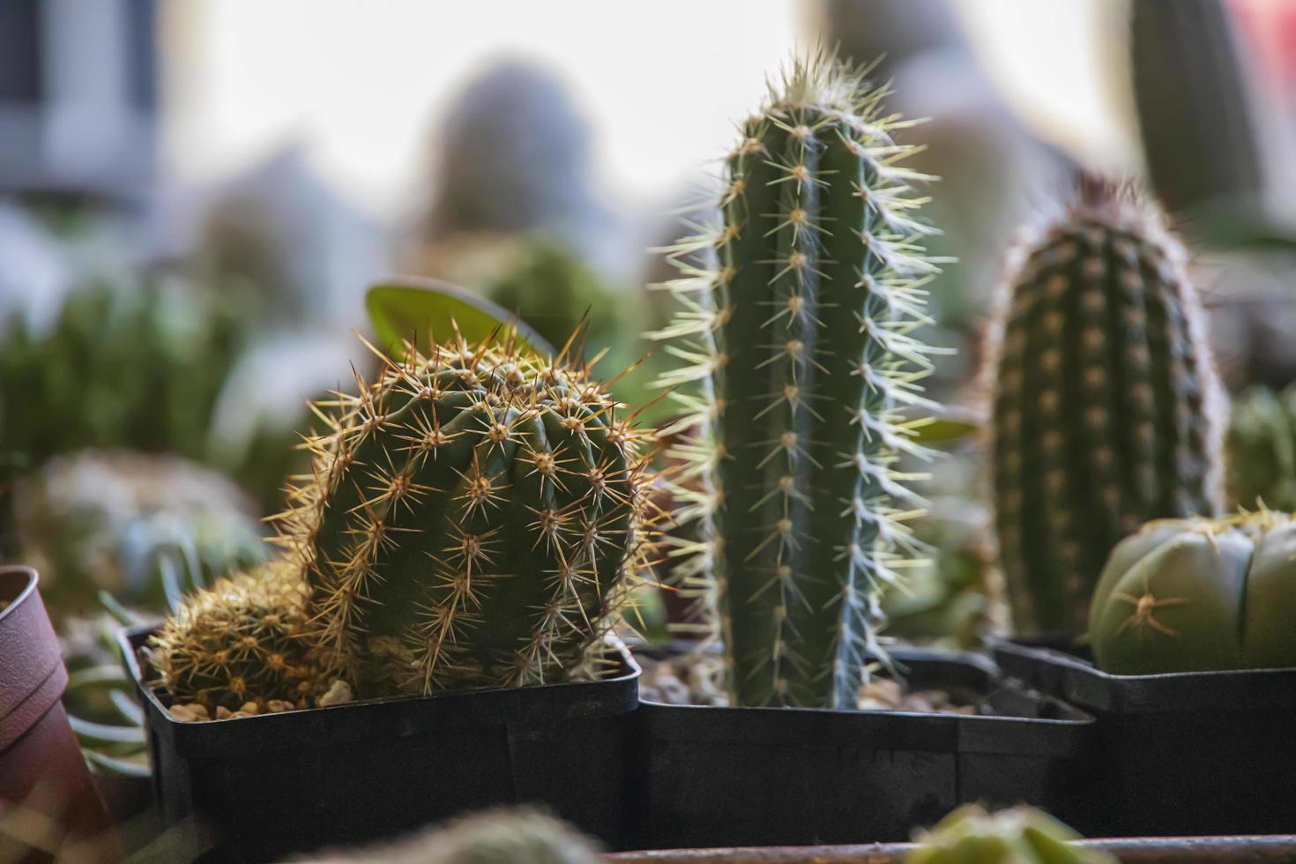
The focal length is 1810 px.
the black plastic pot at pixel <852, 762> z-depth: 0.26 m
